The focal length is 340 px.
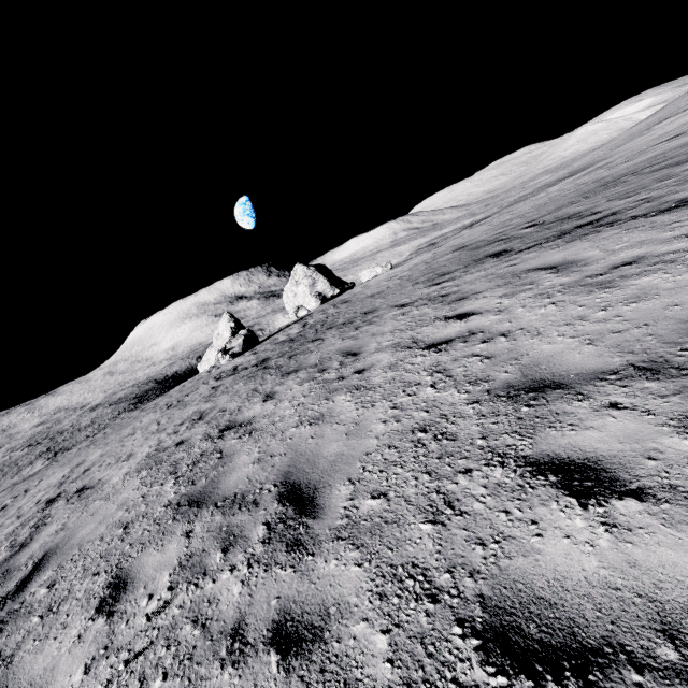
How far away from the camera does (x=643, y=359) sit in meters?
2.86

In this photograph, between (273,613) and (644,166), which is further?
(644,166)

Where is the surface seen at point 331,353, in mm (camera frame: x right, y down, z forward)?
(-284, 210, 7910)

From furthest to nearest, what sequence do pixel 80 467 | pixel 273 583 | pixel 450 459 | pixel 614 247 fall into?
1. pixel 80 467
2. pixel 614 247
3. pixel 450 459
4. pixel 273 583

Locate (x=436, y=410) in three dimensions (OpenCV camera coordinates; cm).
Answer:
(99, 70, 365)

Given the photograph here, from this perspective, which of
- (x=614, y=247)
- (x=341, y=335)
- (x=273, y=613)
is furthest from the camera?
(x=341, y=335)

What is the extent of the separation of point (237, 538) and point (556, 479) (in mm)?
2734

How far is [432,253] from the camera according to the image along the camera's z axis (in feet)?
67.7

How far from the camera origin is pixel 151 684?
220 centimetres

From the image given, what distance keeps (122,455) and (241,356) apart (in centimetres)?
1157

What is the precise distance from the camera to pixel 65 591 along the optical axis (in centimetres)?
371

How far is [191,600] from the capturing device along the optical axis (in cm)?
273

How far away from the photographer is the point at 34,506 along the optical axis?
830 centimetres

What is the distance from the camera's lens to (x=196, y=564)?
3.12 meters

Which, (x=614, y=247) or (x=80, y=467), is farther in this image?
(x=80, y=467)

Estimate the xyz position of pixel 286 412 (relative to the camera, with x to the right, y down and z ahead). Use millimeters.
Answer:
(-970, 1151, 5801)

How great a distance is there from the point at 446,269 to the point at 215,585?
11.0 metres

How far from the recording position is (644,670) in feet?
4.28

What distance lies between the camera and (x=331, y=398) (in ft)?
17.7

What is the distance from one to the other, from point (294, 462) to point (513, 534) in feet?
8.52

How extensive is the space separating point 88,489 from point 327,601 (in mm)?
7490

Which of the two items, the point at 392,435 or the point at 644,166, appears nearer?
the point at 392,435

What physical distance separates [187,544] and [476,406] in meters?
3.21
